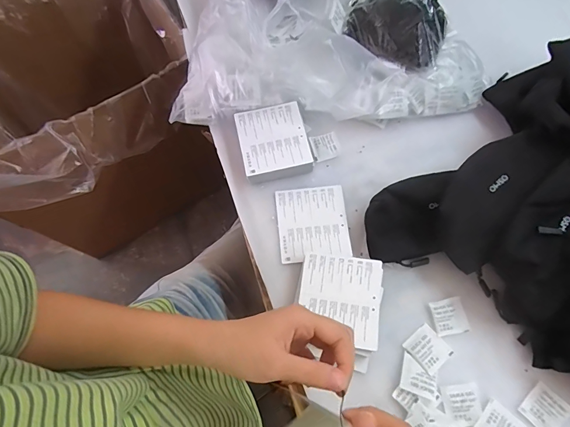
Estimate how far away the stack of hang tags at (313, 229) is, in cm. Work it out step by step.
Edge pixels: (293, 189), (301, 262)
Real size ≈ 9.6 cm
Apparent size = √((301 − 293)² + (262 − 189)²) = 73 px
Focal length ≈ 350 px
Distance = focal length × real size / apparent size = 350 × 9.6 / 73 = 46.0 cm
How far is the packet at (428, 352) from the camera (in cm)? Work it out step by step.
Edge pixels: (412, 333), (443, 364)
Real size ≈ 4.9 cm
Apparent size = √((443 − 412)² + (364 − 333)²) = 44 px
Distance = focal length × real size / apparent size = 350 × 4.9 / 44 = 39.0 cm
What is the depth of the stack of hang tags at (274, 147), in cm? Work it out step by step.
Edge pixels: (268, 106), (283, 178)
Real size ≈ 10.1 cm
Apparent size = √((283 − 268)² + (178 − 106)²) = 74 px
Distance = focal length × real size / apparent size = 350 × 10.1 / 74 = 47.8 cm
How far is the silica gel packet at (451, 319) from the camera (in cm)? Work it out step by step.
Edge pixels: (444, 299), (454, 334)
Real size ≈ 4.3 cm
Apparent size = √((454 − 444)² + (334 − 299)²) = 36 px
Distance = focal length × real size / apparent size = 350 × 4.3 / 36 = 41.8 cm
